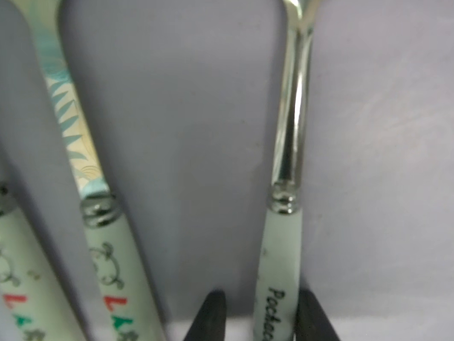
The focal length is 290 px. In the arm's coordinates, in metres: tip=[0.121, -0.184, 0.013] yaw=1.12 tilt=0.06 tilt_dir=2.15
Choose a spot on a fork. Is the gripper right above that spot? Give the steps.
Fork: at (289, 134)
Where the gripper would land: (258, 302)
Offset right in the picture ≈ 0.008 m
Offset up in the picture ≈ 0.057 m
Picture right, in the arm's axes = (cos(yaw), sin(yaw)) = (cos(1.12), sin(1.12)) = (0.436, 0.900)
Picture up, in the arm's axes = (-sin(yaw), cos(yaw)) = (-0.900, 0.436)
Move = offset right × picture right + offset up × picture up = 0.008 × (0.436, 0.900) + 0.057 × (-0.900, 0.436) = (-0.048, 0.032) m
Target = tip + move = (0.121, -0.184) + (-0.048, 0.032) = (0.073, -0.152) m
Length of the move = √((-0.048)² + 0.032²) = 0.058 m
Lined up (within 0.02 m)? 0.058 ≥ 0.02, so no
